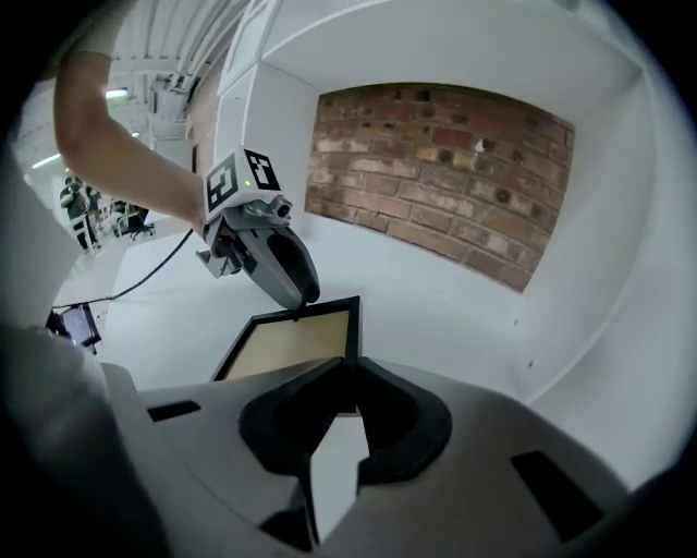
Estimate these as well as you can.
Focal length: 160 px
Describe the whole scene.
A fisheye camera looks over a gripper with black fingers into a white nook that has exposed brick at the back. On the left, an arm reaches in with another gripper that carries black-and-white square markers, and its tip is at a black-framed panel. Beyond it is a bright room with people in the background.
what depth is point (445,300) at
A rough figure will do.
About 36 cm.
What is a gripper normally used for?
It is used for grasping and holding objects.
Estimate the camera's range to the brick wall at (447,148). A rough figure will do.
About 34 cm.
which of point (462,375) and point (380,204) does the camera see from farther away
Point (380,204).
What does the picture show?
A wide-angle view from a gripper shows a second gripper, worn or held on a person's arm, reaching to a black-framed panel in a white nook with a patch of brick.
Estimate how far from the lens point (224,243) is. A rough figure will do.
About 17 cm.
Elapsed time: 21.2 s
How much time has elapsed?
The elapsed time is 21.2 s.
